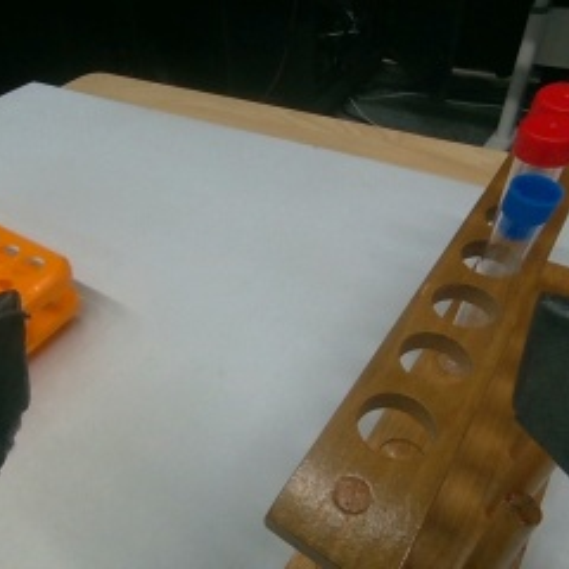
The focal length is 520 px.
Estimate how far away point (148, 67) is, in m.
1.67
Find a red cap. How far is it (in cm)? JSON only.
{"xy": [551, 133], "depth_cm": 17.9}
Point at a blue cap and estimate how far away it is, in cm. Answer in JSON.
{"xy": [534, 195], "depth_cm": 17.5}
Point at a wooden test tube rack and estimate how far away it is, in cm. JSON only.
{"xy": [416, 487], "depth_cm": 13.8}
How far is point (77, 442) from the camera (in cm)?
25.8
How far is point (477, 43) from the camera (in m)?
1.91
